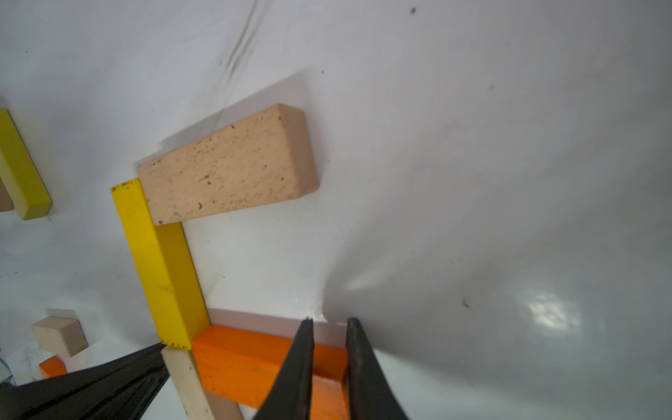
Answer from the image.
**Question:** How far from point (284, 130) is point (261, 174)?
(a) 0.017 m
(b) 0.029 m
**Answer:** (a)

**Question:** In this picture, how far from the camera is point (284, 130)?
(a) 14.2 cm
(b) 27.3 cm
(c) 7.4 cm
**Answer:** (c)

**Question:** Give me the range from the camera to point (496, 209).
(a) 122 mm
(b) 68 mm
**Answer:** (b)

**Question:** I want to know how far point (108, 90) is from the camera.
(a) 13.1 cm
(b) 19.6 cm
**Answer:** (a)

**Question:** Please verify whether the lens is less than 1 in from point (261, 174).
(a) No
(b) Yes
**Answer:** (a)

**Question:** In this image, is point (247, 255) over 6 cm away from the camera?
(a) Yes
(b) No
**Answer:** (a)

